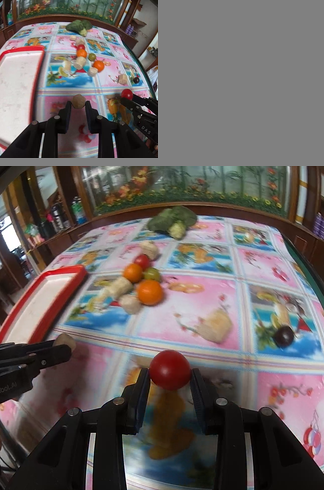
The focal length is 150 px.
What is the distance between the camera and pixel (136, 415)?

~6.7 centimeters

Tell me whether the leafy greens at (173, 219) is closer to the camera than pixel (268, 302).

no

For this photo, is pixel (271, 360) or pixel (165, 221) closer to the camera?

pixel (271, 360)

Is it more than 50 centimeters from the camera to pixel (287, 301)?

no

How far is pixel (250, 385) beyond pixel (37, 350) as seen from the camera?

~2.5 centimeters

